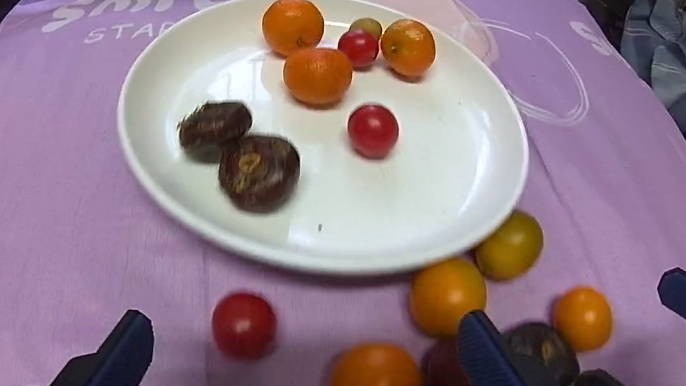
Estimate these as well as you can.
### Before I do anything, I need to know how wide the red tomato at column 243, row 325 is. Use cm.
2.8 cm

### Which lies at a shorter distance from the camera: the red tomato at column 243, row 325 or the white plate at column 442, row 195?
the red tomato

